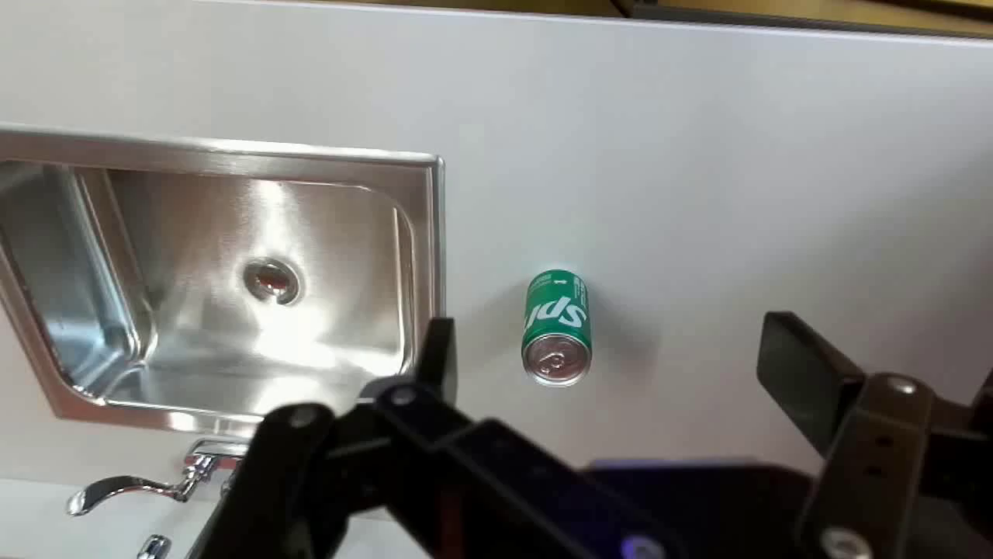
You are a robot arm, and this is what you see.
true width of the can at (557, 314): 6cm
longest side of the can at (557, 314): 11cm
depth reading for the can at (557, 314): 48cm
